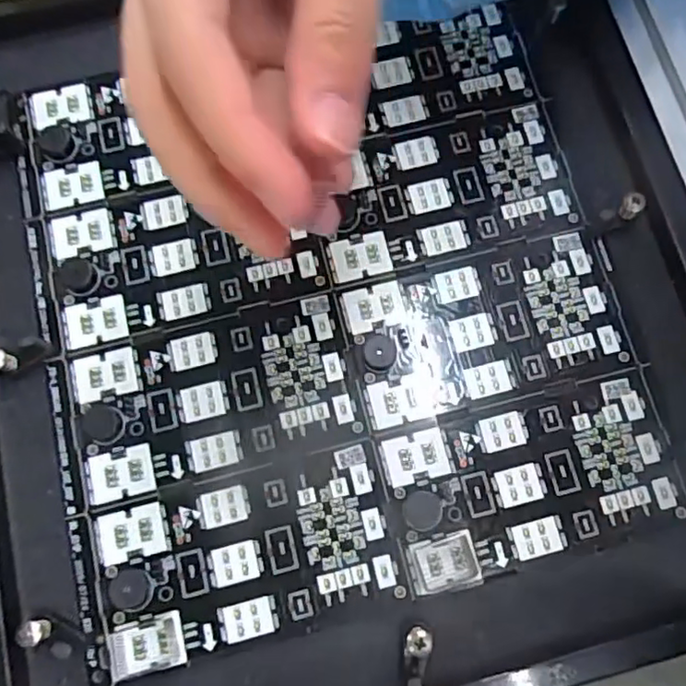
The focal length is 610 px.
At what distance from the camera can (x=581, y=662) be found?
0.591 feet

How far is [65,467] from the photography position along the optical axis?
216 millimetres

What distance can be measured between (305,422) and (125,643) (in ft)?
0.30

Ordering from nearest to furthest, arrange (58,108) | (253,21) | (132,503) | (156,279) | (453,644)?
(253,21) < (453,644) < (132,503) < (156,279) < (58,108)

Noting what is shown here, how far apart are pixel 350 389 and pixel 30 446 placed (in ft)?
0.37

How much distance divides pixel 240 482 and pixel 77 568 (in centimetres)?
6.0

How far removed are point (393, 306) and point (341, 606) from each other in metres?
0.10

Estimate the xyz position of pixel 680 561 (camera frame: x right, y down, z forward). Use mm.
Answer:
(113, 73, 192)

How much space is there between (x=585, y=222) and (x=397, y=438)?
0.11 meters

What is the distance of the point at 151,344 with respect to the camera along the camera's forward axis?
226 millimetres

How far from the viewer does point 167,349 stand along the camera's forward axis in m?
0.22

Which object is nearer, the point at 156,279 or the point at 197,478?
the point at 197,478

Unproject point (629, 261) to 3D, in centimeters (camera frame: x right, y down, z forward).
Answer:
(10.7, -3.0, 22.1)

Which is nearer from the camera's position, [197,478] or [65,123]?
[197,478]

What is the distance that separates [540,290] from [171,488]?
15.0 cm

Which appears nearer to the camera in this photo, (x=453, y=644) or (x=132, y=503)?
(x=453, y=644)

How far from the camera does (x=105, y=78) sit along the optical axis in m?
0.26

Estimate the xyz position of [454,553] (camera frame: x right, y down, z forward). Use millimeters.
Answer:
(37, 71, 198)

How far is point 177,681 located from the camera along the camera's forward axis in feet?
0.64

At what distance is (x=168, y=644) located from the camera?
19.7 centimetres

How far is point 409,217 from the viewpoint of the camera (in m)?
0.23

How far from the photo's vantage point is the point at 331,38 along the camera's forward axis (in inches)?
5.06

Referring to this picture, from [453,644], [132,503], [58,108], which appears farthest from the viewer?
[58,108]
